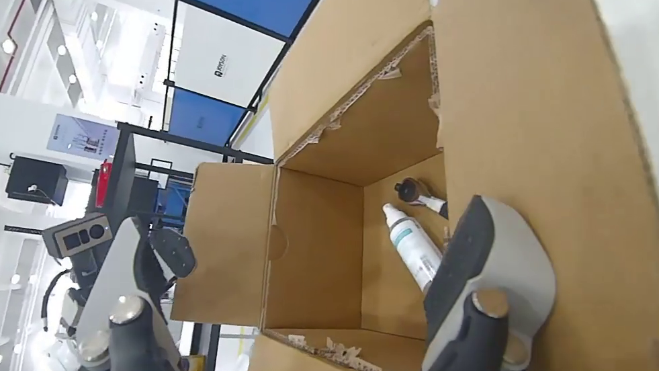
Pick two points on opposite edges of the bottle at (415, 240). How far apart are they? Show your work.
True size ≈ 3.9 cm
Opposite edges: (397, 252), (426, 234)
Apparent size = sqrt((426 - 397)^2 + (252 - 234)^2) = 34 px
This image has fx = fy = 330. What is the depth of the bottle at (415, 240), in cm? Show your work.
Depth = focal length * true size / apparent size = 330 * 3.9 / 34 = 37.9 cm
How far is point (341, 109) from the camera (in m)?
0.331
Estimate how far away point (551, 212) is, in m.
0.092
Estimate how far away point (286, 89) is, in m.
0.439
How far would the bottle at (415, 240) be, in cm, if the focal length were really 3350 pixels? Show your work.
Depth = focal length * true size / apparent size = 3350 * 3.9 / 34 = 384.3 cm
